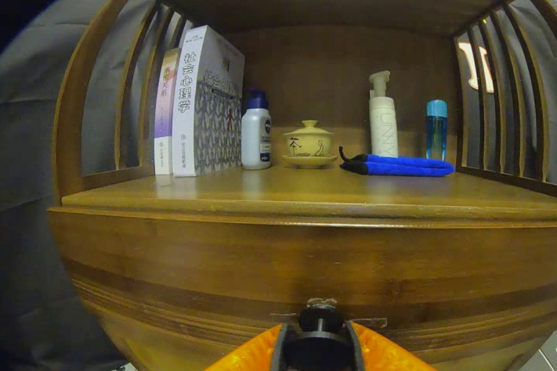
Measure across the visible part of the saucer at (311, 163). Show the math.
Physical span ≈ 6.6 cm
Edge pixels: (287, 162), (332, 162)
Span in pixels = 332 - 287 = 45 px
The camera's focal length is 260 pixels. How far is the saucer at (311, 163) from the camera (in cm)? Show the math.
Distance from the camera = focal length × physical span / span in pixels = 260 × 6.6 / 45 = 38.1 cm
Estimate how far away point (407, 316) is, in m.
0.16
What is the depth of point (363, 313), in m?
0.16
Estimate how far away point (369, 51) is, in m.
0.40
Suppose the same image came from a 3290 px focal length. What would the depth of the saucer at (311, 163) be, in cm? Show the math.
Distance from the camera = focal length × physical span / span in pixels = 3290 × 6.6 / 45 = 482.5 cm
